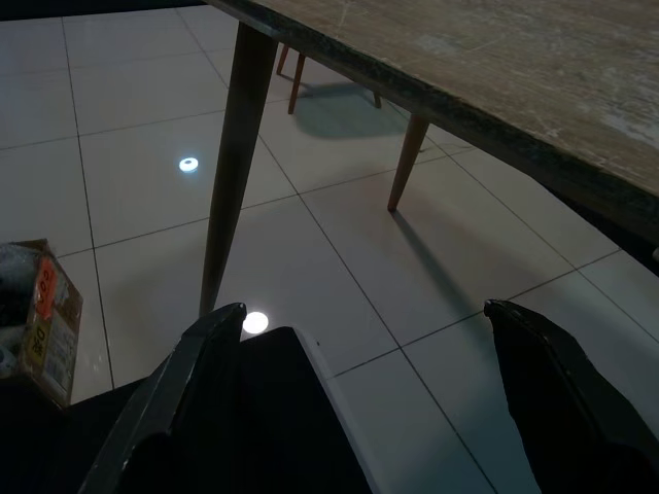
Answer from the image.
Which would the camera see as farther away: the spot at (431, 373) or the table leg @ (233, 154)?
=> the spot at (431, 373)
Relative to the camera, is the spot at (642, 223) nearer than the spot at (455, 99)? Yes or no?
=> yes
Is it the case that the spot at (88, 240) is closer to the camera than the spot at (455, 444)? Yes or no?
=> no
